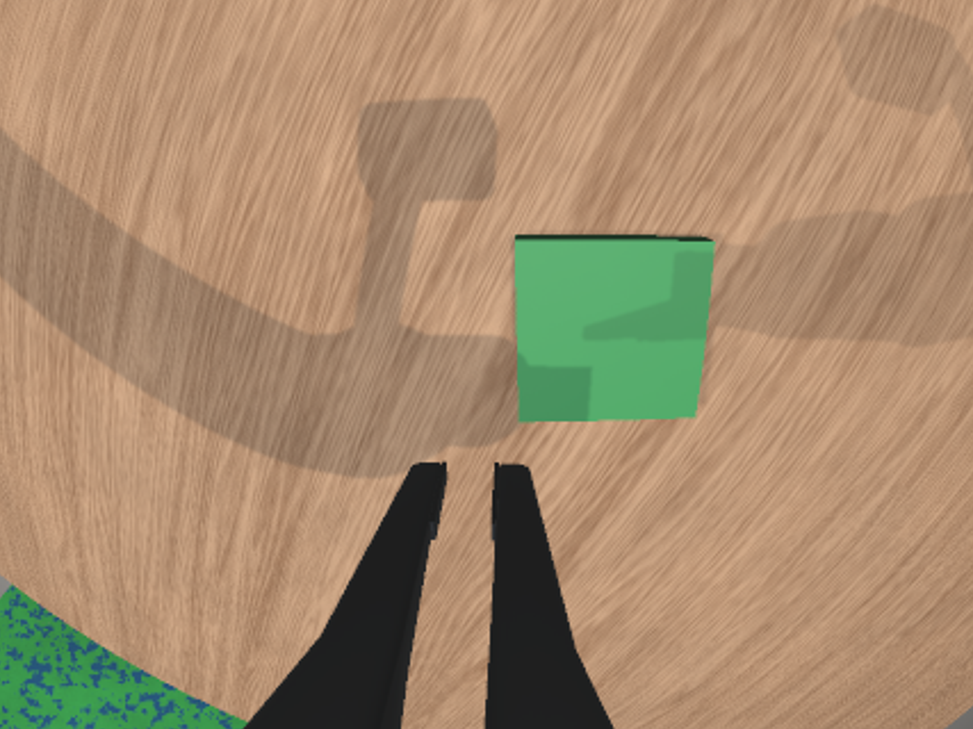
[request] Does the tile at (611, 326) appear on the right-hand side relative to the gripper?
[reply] Yes.
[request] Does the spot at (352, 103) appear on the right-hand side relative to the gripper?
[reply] No.
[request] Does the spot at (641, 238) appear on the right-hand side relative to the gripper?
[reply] Yes.
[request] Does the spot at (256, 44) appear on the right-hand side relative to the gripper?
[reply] No.
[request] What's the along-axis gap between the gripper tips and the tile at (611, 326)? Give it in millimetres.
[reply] Around 64mm to go.
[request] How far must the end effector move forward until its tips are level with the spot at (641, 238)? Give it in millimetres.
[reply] 67mm ahead.
